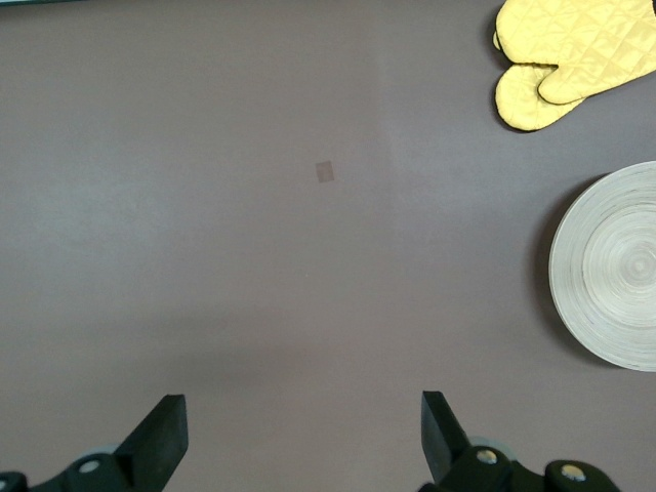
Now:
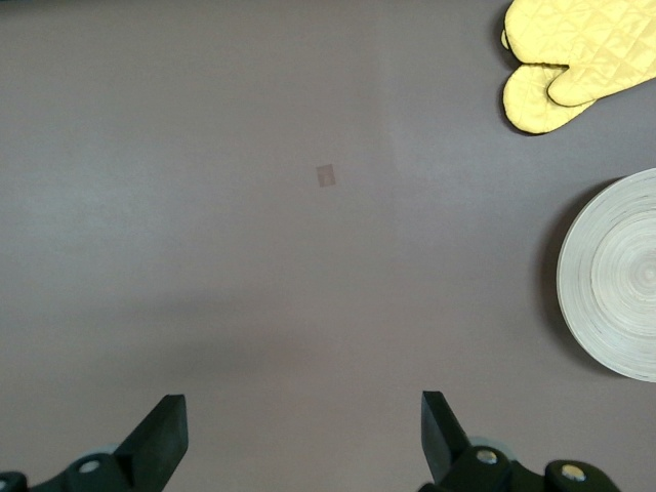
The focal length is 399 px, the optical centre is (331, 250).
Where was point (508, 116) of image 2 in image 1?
[501, 113]
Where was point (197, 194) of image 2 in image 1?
[200, 190]
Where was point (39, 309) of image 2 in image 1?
[46, 302]
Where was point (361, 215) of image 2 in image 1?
[359, 210]
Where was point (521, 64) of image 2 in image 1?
[512, 63]
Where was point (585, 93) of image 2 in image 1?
[574, 92]
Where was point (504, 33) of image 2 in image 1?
[496, 34]
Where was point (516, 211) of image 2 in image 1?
[509, 206]
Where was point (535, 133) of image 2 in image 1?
[527, 130]
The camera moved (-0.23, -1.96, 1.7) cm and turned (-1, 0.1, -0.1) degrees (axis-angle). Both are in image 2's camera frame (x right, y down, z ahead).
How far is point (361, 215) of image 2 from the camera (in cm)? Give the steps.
Match in image 1: (359, 210)
Lens distortion: small
Without the rotation = (359, 210) rotated by (1, -0.1, 0.1) degrees = (358, 203)
Shift in y = 203 − 215 = -12 px
Pixels from centre = 203 − 250 = -47 px
Depth = (focal length × move down − pixels from centre × move ahead) / shift = (399 × (-1.96) − (-47) × 1.7) / (-12) = (-782.04 − (-79.9)) / (-12) = -702.14 / (-12) = 58.5 cm
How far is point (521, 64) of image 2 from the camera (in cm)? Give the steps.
Match in image 1: (512, 63)
Lens distortion: small
Without the rotation = (512, 63) rotated by (1, -0.1, 0.1) degrees = (513, 55)
Shift in y = 55 − 64 = -9 px, too small to triangulate
Depth ≈ 56.3 cm
